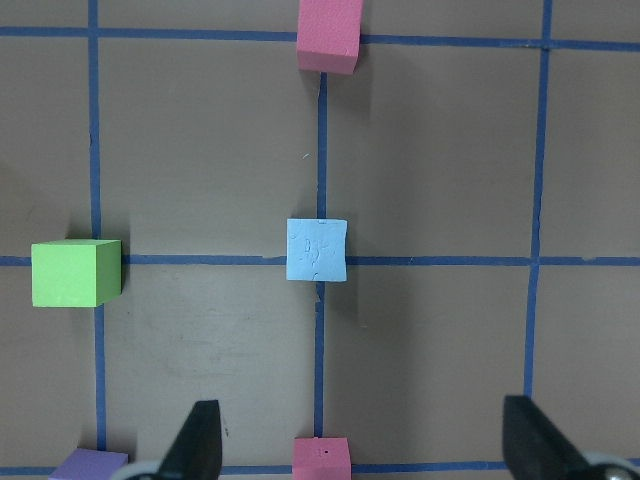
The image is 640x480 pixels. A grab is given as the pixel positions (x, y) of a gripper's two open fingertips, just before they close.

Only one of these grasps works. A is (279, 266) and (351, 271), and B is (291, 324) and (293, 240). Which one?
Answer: A

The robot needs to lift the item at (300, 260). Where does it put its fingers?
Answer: [[277, 247], [351, 247]]

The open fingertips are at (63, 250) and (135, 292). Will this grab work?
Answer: No

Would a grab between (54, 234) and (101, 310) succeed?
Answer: Yes

